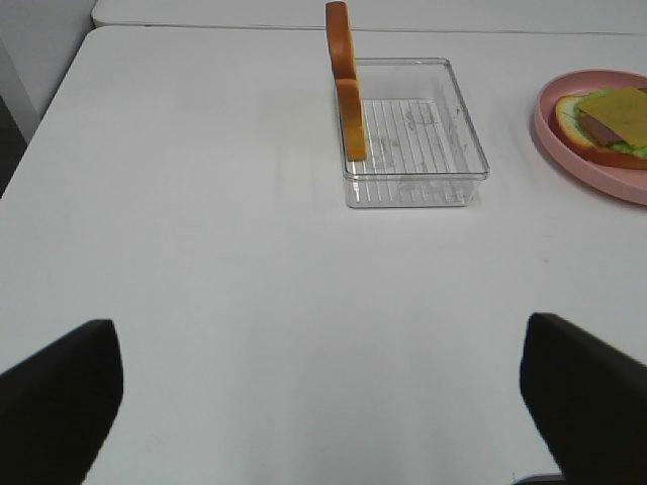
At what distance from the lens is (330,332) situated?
0.40 meters

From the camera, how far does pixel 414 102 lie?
596 millimetres

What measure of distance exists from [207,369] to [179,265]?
10.2 centimetres

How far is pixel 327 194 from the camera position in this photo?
1.622ft

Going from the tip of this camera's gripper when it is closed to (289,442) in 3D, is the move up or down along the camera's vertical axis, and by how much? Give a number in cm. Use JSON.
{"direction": "down", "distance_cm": 11.9}

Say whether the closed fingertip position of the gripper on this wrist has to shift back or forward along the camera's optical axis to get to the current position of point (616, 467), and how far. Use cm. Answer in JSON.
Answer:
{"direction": "back", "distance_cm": 3.3}

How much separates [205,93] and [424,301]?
0.36 metres

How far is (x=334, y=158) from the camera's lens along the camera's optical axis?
53.0 cm

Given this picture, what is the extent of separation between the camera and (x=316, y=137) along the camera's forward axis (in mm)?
550

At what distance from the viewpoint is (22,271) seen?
16.64 inches

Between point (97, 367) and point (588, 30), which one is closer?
point (97, 367)

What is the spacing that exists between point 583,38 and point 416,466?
63.3 cm

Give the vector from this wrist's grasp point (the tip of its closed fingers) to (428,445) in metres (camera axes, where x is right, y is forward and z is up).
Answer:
(0.073, 0.222, -0.121)

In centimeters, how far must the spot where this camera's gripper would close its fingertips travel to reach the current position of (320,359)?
27.0

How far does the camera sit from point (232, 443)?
0.34 m

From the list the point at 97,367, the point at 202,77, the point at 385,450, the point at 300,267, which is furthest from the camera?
the point at 202,77

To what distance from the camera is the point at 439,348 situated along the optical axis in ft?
1.28

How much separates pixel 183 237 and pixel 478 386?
10.85 inches

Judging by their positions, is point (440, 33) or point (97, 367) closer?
point (97, 367)

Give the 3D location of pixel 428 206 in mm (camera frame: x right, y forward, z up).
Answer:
(104, 484, 13)

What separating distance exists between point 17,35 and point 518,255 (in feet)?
1.78

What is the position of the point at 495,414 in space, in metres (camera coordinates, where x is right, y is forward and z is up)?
(0.124, 0.359, -0.139)

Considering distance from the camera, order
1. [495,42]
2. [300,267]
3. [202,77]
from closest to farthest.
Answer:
[300,267] → [202,77] → [495,42]

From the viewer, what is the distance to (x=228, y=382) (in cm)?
36.6

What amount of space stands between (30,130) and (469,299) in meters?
0.51

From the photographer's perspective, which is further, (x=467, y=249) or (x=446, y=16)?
(x=446, y=16)

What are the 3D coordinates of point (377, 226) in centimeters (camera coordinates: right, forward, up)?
(5.3, 47.0, -0.6)
